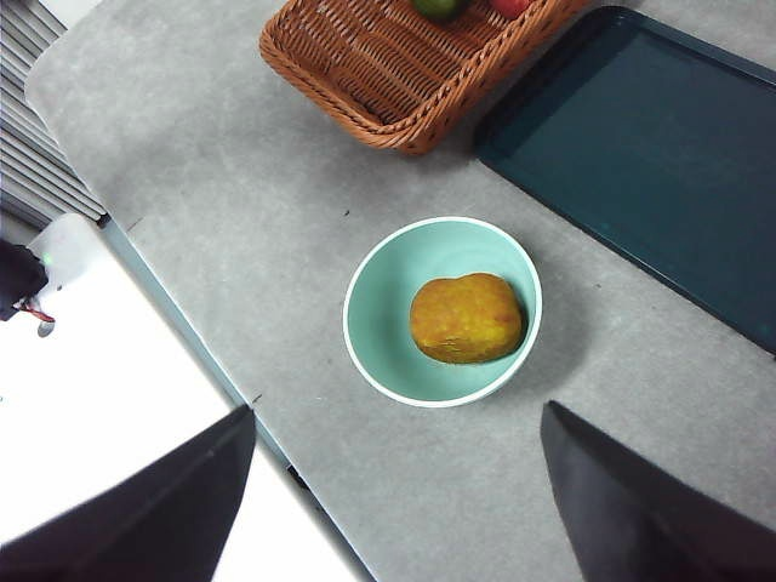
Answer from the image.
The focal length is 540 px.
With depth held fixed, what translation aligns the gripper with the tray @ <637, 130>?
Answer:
In the wrist camera view, aligning the jaws with the tray @ <637, 130> takes a move of 16.7 centimetres to the right and 3.7 centimetres up.
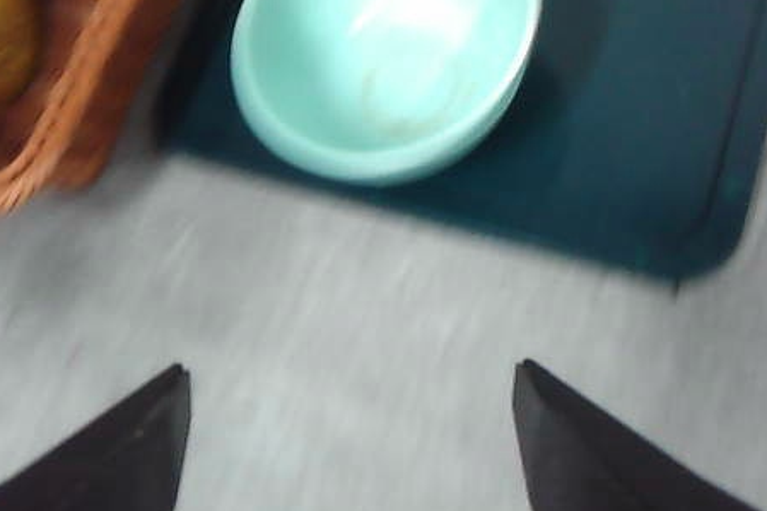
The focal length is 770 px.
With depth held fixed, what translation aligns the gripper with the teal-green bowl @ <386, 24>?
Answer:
In the wrist camera view, aligning the jaws with the teal-green bowl takes a move of 1.7 centimetres to the right and 2.1 centimetres up.
